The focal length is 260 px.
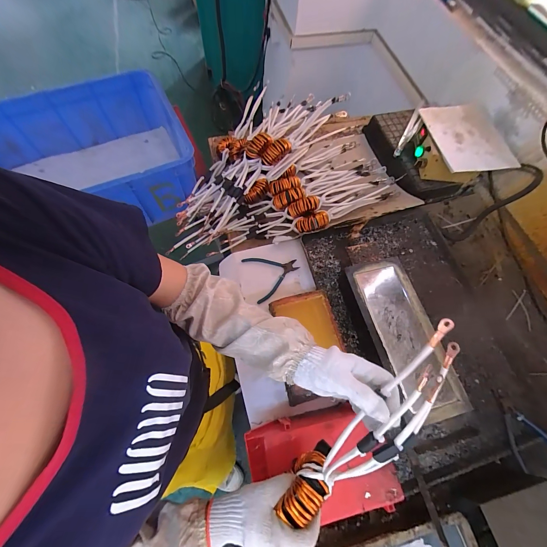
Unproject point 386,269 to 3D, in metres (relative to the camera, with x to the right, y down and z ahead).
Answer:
(0.262, -0.009, 0.611)

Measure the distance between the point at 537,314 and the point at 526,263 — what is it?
0.498 feet

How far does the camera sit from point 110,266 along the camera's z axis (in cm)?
24.1

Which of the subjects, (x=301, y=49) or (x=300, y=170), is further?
(x=301, y=49)

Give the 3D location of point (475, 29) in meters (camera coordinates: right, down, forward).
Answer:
(0.632, -0.763, 0.822)

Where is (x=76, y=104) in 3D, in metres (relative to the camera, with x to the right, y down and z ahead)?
(-0.611, -0.522, 0.814)

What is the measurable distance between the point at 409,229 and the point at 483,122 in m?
0.35

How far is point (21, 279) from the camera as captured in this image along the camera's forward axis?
0.18m

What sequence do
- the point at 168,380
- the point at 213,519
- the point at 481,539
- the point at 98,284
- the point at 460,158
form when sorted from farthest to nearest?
the point at 460,158 > the point at 481,539 > the point at 213,519 > the point at 168,380 > the point at 98,284

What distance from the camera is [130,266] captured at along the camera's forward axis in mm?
275

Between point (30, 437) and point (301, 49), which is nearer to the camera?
point (30, 437)

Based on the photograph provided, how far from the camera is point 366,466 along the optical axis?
321 mm

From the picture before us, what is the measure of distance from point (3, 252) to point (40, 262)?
20 millimetres

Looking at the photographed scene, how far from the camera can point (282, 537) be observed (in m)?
0.32

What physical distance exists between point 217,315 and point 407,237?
2.016 ft

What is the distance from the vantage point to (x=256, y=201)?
2.444 ft

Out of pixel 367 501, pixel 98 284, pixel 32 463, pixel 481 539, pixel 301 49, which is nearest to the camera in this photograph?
pixel 32 463

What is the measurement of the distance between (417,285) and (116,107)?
3.549ft

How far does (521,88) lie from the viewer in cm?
67.9

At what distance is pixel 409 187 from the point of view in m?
0.79

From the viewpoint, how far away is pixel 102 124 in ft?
2.94

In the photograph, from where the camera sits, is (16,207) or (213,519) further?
(213,519)

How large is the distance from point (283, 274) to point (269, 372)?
0.36 m
